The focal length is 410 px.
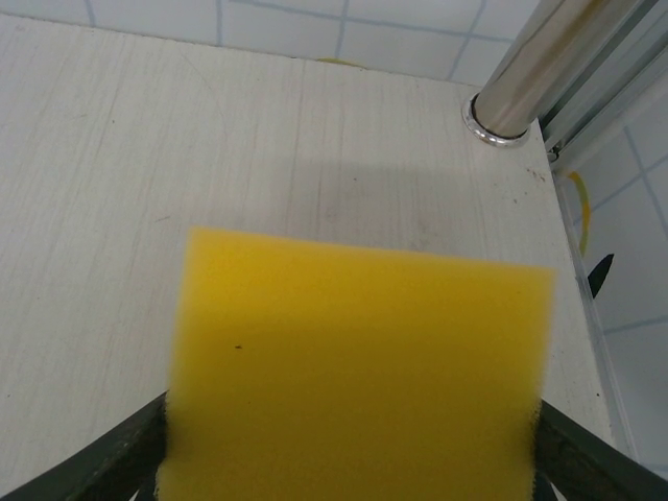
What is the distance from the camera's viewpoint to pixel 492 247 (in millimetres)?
149

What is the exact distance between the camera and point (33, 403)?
0.345ft

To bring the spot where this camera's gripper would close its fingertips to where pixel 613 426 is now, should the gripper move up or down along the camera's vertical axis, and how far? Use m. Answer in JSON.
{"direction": "down", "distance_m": 0.074}

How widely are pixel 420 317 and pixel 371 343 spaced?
0.040ft

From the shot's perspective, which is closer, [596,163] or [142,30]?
[142,30]

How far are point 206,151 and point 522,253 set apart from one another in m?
0.121

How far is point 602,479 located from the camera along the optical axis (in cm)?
6.6

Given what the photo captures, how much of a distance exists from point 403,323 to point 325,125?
99mm

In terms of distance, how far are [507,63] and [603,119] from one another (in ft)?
0.543

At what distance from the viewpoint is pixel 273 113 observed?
0.520 feet

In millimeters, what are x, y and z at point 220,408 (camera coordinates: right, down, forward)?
(-23, 31, 81)

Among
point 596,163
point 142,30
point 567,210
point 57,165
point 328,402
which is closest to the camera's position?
point 328,402

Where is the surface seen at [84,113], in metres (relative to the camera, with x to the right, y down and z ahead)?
(-0.091, -0.049, 0.144)

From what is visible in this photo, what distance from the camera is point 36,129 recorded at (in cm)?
13.8

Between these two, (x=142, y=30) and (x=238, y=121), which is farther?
(x=142, y=30)

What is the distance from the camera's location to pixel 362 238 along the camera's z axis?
14.2cm

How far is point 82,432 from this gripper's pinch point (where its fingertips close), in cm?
7.0

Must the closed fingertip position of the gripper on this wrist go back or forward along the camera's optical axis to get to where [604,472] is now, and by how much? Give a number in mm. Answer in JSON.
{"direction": "back", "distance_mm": 30}

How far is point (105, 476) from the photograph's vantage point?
0.069 m

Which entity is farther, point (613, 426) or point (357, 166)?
point (613, 426)

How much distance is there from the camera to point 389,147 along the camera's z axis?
161 millimetres

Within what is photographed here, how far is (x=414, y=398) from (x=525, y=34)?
131mm

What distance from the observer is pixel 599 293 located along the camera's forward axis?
0.276 m

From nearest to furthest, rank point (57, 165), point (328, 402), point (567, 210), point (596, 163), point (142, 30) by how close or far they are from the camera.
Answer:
point (328, 402) → point (57, 165) → point (142, 30) → point (596, 163) → point (567, 210)

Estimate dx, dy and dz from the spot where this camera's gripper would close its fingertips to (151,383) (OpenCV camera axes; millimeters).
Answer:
(-53, 2, 17)

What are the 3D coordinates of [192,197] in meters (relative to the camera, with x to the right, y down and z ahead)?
(-0.049, -0.018, 0.138)

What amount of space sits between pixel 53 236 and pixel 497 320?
129 millimetres
